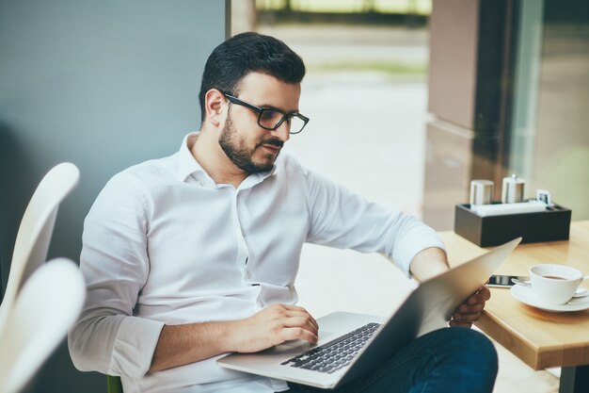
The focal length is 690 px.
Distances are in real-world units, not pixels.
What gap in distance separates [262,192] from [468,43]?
2.05 m

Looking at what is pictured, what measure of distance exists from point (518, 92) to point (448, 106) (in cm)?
39

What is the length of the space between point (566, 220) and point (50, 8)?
136 cm

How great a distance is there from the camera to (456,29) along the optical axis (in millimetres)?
3316

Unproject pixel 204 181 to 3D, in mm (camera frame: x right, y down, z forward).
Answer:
(-198, -33, 1520)

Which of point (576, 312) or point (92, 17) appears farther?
point (92, 17)

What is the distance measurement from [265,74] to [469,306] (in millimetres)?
642

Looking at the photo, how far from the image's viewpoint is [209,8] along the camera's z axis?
165 centimetres

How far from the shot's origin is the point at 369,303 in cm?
304

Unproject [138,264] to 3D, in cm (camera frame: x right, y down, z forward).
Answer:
(-31, 14, 138)

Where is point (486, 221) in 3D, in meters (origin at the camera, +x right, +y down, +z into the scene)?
(0.48, 0.06, 1.71)

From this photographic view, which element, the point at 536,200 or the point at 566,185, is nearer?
the point at 536,200

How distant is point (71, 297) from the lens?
28.1 inches

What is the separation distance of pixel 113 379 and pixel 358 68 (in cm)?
907

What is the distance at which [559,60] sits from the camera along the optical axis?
10.4 ft

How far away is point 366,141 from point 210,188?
17.7ft

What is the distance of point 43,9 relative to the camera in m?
1.56

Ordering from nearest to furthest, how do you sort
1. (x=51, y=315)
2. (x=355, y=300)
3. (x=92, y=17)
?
(x=51, y=315) < (x=92, y=17) < (x=355, y=300)

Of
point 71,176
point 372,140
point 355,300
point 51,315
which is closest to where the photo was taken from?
point 51,315

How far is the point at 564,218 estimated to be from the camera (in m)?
1.76

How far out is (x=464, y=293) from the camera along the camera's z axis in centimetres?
130

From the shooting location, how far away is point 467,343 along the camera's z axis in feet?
3.97

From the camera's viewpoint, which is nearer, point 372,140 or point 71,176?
point 71,176
